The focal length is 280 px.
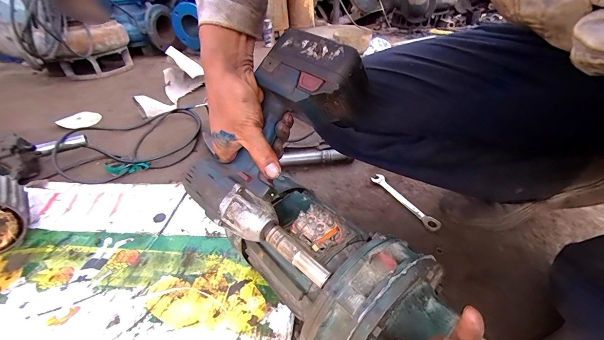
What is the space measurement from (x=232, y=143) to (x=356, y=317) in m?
0.217

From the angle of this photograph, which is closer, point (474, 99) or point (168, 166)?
point (474, 99)

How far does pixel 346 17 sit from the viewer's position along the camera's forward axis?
7.277 ft

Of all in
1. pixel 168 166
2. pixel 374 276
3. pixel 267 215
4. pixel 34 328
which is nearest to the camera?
pixel 374 276

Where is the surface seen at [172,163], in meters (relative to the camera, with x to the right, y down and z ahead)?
(-0.330, -0.016, 0.728)

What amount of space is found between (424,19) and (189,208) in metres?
1.896

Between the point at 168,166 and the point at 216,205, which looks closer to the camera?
the point at 216,205

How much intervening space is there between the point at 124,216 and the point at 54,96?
826mm

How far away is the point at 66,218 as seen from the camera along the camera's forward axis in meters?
0.563

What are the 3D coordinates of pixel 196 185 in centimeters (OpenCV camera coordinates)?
(-12.2, 1.8, 32.8)

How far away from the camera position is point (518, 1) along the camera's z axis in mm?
200

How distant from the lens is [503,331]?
1.193 ft

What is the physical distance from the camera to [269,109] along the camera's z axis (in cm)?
34.4

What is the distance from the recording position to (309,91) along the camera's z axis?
1.003ft

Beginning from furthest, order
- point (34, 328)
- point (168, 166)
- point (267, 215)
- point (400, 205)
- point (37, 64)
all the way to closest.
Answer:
point (37, 64) > point (168, 166) > point (400, 205) > point (34, 328) > point (267, 215)

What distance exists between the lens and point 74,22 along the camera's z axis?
1.098 meters

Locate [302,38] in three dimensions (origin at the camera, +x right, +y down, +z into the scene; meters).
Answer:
(0.000, -0.152, 0.331)

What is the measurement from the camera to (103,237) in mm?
517

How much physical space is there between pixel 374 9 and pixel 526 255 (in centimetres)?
221.1

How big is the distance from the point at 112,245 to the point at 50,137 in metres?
0.534

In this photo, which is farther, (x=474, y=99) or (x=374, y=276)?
(x=474, y=99)

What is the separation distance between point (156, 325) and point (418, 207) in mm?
479

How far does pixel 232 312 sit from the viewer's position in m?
0.399
